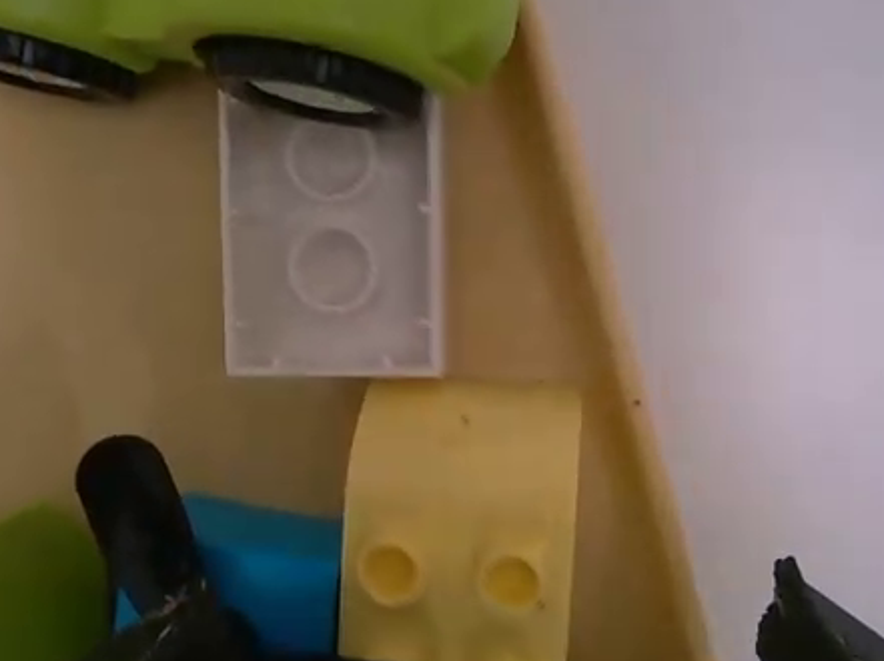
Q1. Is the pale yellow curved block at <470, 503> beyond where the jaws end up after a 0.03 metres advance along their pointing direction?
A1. No.

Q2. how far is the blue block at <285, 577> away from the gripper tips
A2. Approximately 2.7 centimetres.

